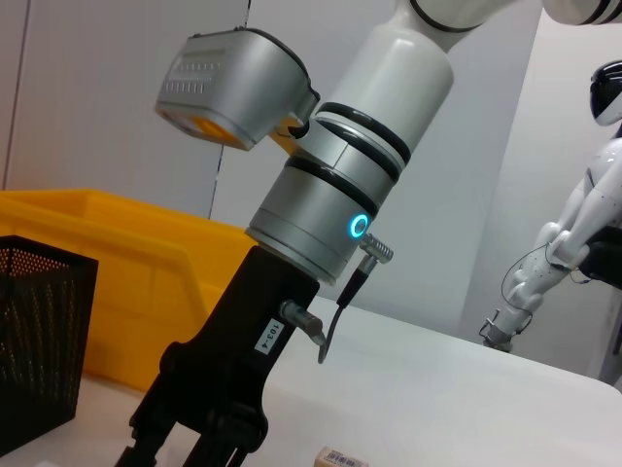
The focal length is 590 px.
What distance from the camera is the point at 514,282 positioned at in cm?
203.0

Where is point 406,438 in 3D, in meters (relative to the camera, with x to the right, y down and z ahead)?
(0.082, 0.164, 0.481)

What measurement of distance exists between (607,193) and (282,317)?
174.8cm

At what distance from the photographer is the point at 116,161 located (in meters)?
0.667

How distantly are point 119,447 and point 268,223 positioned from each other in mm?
187

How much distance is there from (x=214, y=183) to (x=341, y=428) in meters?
0.523

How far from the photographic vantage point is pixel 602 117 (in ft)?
6.457

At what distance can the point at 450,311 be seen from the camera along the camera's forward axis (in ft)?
2.804

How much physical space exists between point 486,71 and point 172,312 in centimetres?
57.0

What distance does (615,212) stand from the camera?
1.799 meters

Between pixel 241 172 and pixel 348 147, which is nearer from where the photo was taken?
pixel 348 147

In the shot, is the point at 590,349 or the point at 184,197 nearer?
the point at 184,197

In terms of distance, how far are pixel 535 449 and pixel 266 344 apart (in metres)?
0.323

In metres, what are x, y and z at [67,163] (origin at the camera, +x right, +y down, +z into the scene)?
(-0.237, -0.072, 0.596)

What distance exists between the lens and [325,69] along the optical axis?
849 mm

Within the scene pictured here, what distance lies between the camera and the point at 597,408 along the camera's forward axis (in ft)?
2.128

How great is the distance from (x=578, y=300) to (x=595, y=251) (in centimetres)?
63.8

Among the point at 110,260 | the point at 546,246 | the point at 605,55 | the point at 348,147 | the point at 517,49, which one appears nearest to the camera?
the point at 348,147

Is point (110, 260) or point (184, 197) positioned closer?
point (110, 260)

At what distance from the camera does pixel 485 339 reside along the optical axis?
2074 millimetres

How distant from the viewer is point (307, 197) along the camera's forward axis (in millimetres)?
312

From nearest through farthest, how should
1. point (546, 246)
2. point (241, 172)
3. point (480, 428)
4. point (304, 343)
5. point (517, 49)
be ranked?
point (480, 428) < point (304, 343) < point (517, 49) < point (241, 172) < point (546, 246)

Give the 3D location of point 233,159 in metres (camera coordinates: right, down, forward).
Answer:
(-0.108, -0.117, 0.898)
